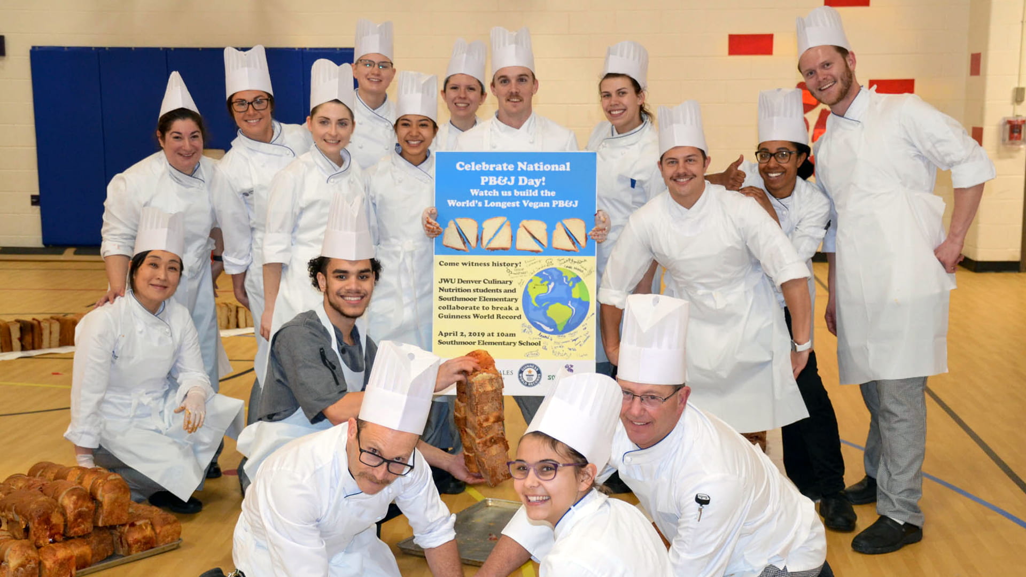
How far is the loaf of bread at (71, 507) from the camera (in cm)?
353.7
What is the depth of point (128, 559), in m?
3.604
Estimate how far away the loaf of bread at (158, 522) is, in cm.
372.7
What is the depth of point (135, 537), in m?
3.656
